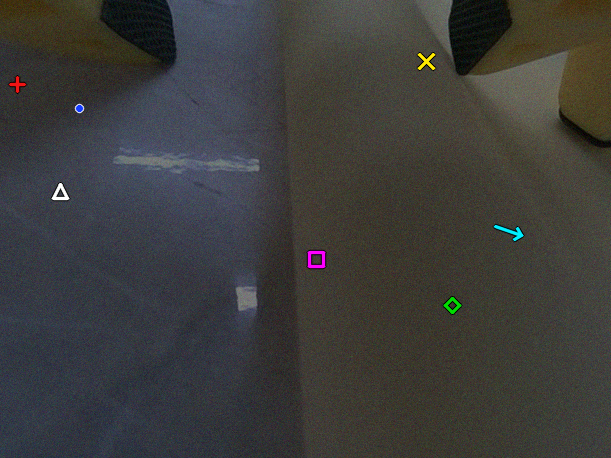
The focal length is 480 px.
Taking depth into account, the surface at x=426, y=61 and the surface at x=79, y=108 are 7.4 cm apart.
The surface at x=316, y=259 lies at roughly 6.4 cm from the camera.
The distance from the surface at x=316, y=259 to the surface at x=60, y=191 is 3.5 cm.
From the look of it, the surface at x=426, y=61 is 10.9 cm from the camera.
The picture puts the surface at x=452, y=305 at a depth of 6.4 cm.
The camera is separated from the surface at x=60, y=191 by 6.2 cm.
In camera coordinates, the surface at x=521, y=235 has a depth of 7.6 cm.
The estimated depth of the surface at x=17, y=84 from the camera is 7.4 cm.
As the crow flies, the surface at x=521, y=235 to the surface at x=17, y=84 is 8.3 cm.
